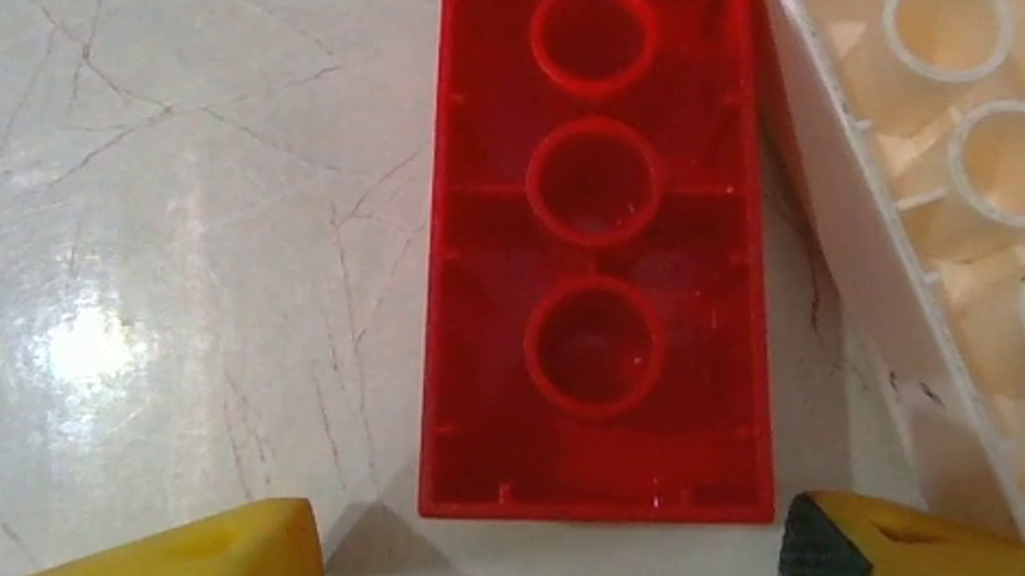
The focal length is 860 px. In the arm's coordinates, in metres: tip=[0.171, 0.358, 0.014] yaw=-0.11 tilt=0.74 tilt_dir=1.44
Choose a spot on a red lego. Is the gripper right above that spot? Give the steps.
Red lego: at (596, 209)
Spot straight below the gripper: (554, 541)
Offset right in the picture ≈ 0.005 m
Offset up in the picture ≈ 0.035 m
Picture right, in the arm's axes = (cos(yaw), sin(yaw)) = (cos(-0.11), sin(-0.11)) = (0.994, -0.110)
Picture up, in the arm's axes = (-sin(yaw), cos(yaw)) = (0.110, 0.994)
Move = offset right × picture right + offset up × picture up = 0.005 × (0.994, -0.110) + 0.035 × (0.110, 0.994) = (0.009, 0.034) m
New position = tip + move = (0.171, 0.358) + (0.009, 0.034) = (0.180, 0.392) m
Distance to move = √(0.009² + 0.034²) = 0.035 m
Lined up (within 0.02 m)? 0.035 ≥ 0.02, so no
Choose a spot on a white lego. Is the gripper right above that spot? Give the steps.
White lego: at (1008, 198)
Spot straight below the gripper: (554, 541)
Offset right in the picture ≈ 0.046 m
Offset up in the picture ≈ 0.033 m
Picture right, in the arm's axes = (cos(yaw), sin(yaw)) = (cos(-0.11), sin(-0.11)) = (0.994, -0.110)
Picture up, in the arm's axes = (-sin(yaw), cos(yaw)) = (0.110, 0.994)
Move = offset right × picture right + offset up × picture up = 0.046 × (0.994, -0.110) + 0.033 × (0.110, 0.994) = (0.049, 0.028) m
New position = tip + move = (0.171, 0.358) + (0.049, 0.028) = (0.220, 0.386) m
Distance to move = √(0.049² + 0.028²) = 0.056 m
Lined up (within 0.02 m)? 0.056 ≥ 0.02, so no
